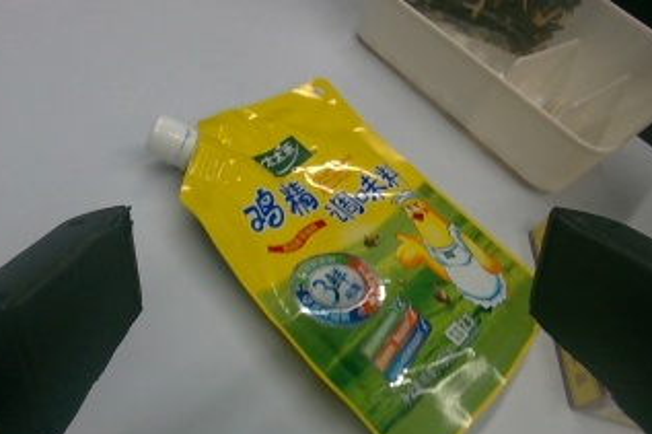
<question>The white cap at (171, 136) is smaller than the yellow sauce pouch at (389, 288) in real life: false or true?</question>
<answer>true</answer>
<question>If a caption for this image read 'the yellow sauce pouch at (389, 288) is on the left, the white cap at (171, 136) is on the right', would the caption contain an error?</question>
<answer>yes</answer>
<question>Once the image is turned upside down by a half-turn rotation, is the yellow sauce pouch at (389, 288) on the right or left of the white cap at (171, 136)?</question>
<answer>left</answer>
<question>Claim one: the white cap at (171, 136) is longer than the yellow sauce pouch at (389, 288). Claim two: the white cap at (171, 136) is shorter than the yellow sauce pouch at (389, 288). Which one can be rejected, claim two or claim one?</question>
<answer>claim one</answer>
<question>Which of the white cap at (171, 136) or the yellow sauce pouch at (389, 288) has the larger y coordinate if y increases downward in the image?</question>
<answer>the yellow sauce pouch</answer>
